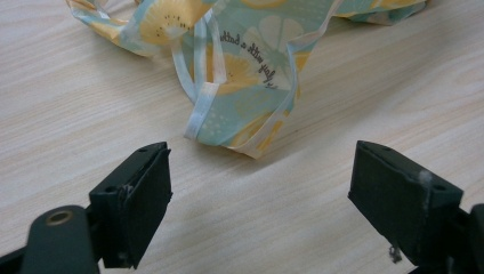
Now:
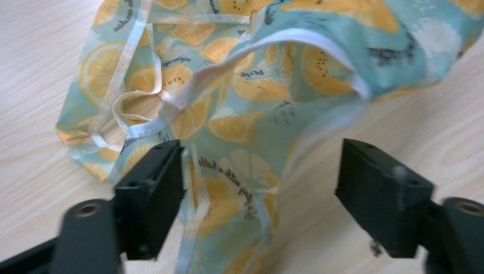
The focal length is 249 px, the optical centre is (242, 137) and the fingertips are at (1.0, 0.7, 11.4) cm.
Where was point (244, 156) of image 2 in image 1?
[276, 24]
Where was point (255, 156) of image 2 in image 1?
[288, 22]
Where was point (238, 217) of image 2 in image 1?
[258, 87]
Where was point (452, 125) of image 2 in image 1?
[469, 52]
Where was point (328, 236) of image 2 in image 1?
[339, 128]
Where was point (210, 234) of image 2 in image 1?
[230, 94]
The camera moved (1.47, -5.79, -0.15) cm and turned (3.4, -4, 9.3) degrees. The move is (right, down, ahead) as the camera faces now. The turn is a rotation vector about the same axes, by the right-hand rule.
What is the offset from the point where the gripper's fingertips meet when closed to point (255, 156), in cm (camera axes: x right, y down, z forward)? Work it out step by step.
In image 1: (288, 22)
Lens distortion: small
With the camera's turn undone = (288, 22) rotated by (-3.4, 4, -9.3) degrees = (287, 31)
Disparity in y = 31 − 156 = -125 px
Pixels from centre = 31 − 137 = -106 px
Depth = (focal length × move down − pixels from centre × move ahead) / disparity = (249 × (-5.79) − (-106) × (-0.15)) / (-125) = (-1441.71 − 15.9) / (-125) = -1457.61 / (-125) = 11.7 cm
Right of the camera = (x − centre x) × depth / focal length = (255 − 242) × 11.7 / 249 = 0.6 cm
Down from the camera = (y − centre y) × depth / focal length = (156 − 137) × 11.7 / 249 = 0.9 cm
From the fingertips = (right, down, depth) − fingertips = (0.6, 0.9, 11.7) − (1.0, 0.7, 11.4) = (-0.4, 0.2, 0.3) cm
Between the fingers? yes
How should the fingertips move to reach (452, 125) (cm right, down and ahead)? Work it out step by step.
In image 1: (469, 52)
Lens distortion: small
With the camera's turn undone = (469, 52) rotated by (-3.4, 4, -9.3) degrees = (480, 25)
Disparity in y = 25 − 125 = -100 px
Pixels from centre = 25 − 137 = -112 px
Depth = (focal length × move down − pixels from centre × move ahead) / disparity = (249 × (-5.79) − (-112) × (-0.15)) / (-100) = (-1441.71 − 16.8) / (-100) = -1458.51 / (-100) = 14.6 cm
Right of the camera ≈ 12.5 cm
Down from the camera ≈ -0.7 cm
From the fingertips = (right, down, depth) − fingertips = (12.5, -0.7, 14.6) − (1.0, 0.7, 11.4) = (11.5, -1.4, 3.2) cm
Between the fingers? no
